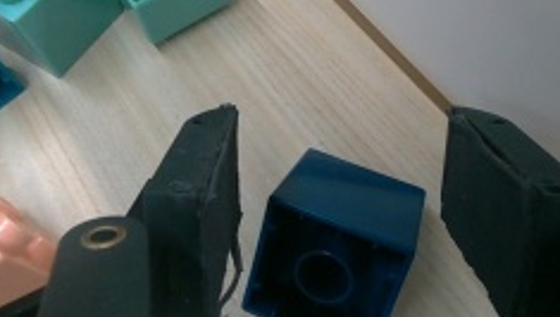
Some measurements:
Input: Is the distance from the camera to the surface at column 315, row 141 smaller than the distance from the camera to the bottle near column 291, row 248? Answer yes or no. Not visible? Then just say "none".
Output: none
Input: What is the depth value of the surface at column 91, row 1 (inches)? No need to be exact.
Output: Around 6in.
